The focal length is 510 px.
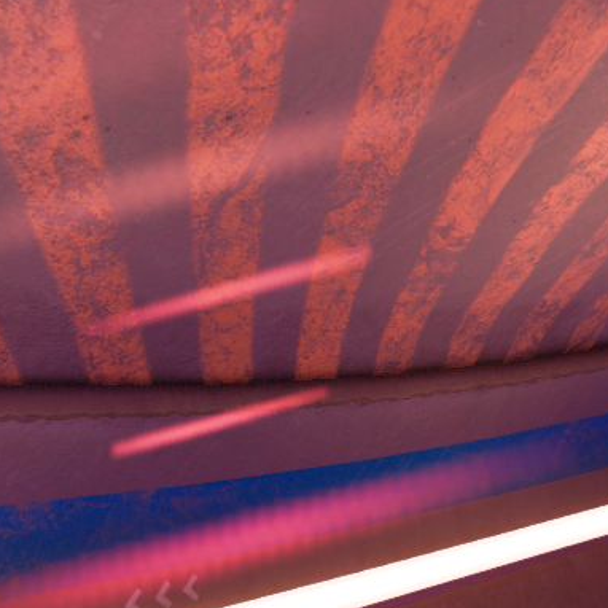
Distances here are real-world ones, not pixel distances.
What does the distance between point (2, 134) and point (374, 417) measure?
7763 mm

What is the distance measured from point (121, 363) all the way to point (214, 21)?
4.43 metres

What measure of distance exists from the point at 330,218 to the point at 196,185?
6.10 feet

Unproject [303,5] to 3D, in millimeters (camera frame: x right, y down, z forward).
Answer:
(-56, -2274, 4313)

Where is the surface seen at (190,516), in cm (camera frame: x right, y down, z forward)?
(-202, 379, 846)

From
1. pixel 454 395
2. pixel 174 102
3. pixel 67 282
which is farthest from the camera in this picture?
pixel 454 395

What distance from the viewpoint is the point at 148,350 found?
22.8ft

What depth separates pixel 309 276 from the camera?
286 inches

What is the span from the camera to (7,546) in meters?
6.56

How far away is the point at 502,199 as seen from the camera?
7549mm

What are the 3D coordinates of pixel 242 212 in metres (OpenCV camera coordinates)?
(-0.73, -1.00, 5.88)

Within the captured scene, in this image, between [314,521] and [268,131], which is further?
[314,521]

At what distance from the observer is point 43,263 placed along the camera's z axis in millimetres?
5247

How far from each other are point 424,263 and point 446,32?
3.58 meters

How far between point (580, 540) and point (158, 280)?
1325 cm

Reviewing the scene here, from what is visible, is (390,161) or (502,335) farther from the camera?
(502,335)

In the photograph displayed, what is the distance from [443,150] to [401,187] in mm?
572

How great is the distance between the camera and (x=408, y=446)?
35.6ft

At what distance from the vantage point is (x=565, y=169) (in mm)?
7471

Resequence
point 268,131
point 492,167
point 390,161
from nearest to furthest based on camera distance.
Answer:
point 268,131 < point 390,161 < point 492,167

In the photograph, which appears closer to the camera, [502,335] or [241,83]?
[241,83]

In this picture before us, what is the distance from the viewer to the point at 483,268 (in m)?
8.81

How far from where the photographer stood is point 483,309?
32.6 ft
